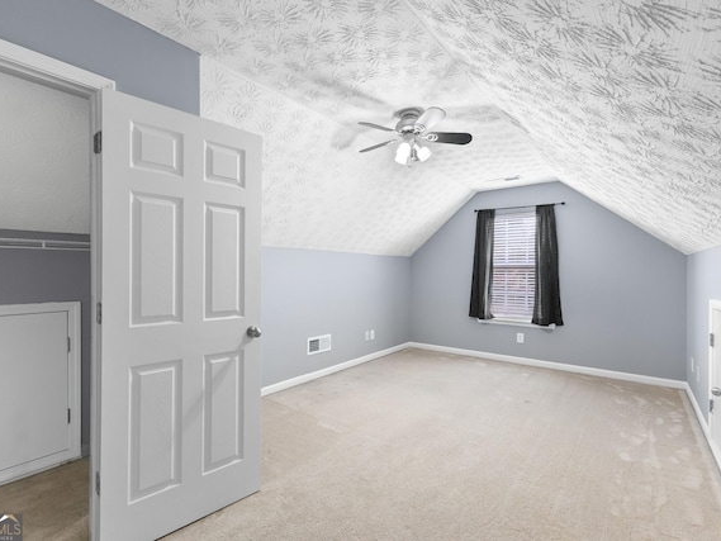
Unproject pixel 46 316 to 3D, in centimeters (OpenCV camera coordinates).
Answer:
(-195, 28, 228)

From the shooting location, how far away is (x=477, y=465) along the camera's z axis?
2.47 m

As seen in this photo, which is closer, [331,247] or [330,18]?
[330,18]

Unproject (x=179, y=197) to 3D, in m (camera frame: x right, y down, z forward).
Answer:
(-0.86, -0.35, 1.77)

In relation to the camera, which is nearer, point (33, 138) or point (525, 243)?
point (33, 138)

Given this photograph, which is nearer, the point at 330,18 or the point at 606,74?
the point at 606,74

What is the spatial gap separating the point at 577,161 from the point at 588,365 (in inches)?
123

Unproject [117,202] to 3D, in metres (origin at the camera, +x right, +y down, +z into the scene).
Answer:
(-1.04, -0.29, 1.59)

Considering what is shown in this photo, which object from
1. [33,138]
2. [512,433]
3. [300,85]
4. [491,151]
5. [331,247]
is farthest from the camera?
[331,247]

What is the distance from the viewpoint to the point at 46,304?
228 cm

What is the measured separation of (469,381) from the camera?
427cm

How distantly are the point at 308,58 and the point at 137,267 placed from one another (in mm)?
1464

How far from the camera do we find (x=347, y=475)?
7.56 feet

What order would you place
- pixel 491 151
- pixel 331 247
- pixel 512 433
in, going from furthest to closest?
pixel 331 247 > pixel 491 151 > pixel 512 433

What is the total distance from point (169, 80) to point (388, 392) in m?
3.22

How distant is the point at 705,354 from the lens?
3.20 m

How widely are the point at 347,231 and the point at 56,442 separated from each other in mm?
3149

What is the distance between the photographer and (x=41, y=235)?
2.29 m

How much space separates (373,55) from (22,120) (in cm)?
182

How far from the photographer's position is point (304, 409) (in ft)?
11.0

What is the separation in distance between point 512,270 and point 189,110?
14.6ft

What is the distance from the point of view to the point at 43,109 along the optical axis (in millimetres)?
1827

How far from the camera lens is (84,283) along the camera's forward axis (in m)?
2.46
